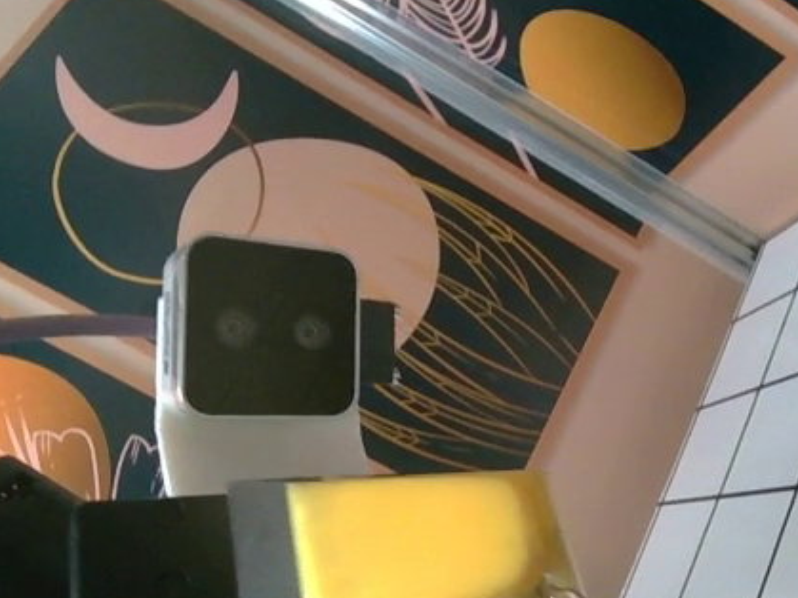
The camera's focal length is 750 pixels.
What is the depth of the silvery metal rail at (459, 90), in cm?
76.5
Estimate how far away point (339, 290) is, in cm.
18.3
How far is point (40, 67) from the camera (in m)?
0.702
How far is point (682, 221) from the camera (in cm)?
82.6
